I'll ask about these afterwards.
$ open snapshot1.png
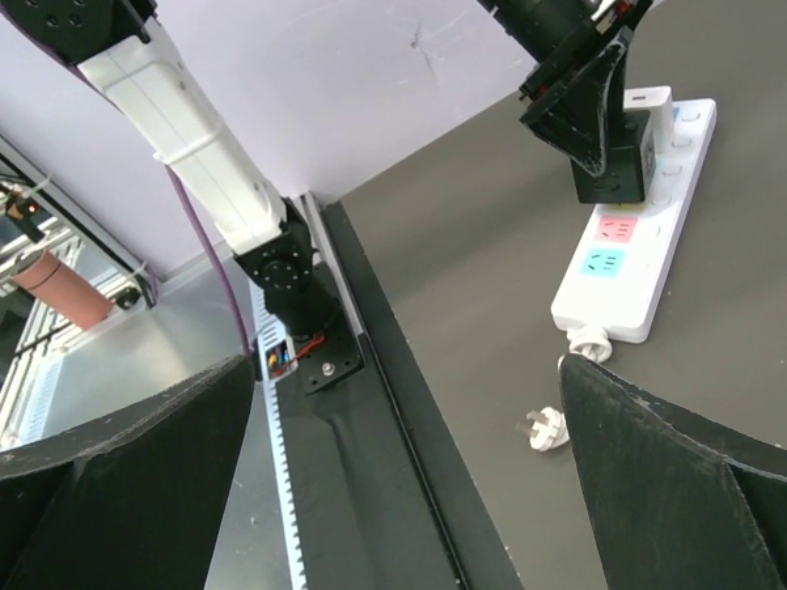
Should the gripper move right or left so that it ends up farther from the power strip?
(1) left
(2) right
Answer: (1)
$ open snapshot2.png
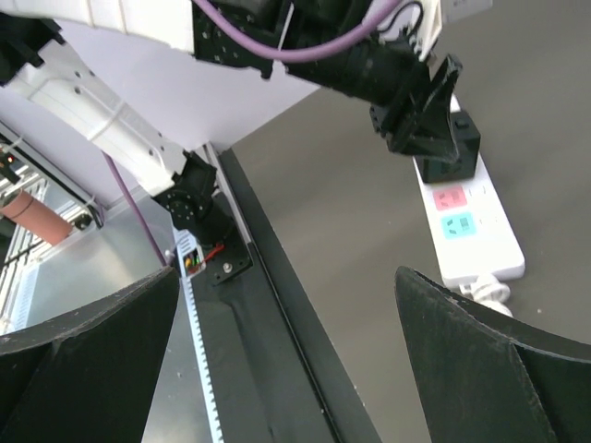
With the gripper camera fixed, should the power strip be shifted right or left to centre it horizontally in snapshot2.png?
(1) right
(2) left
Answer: (2)
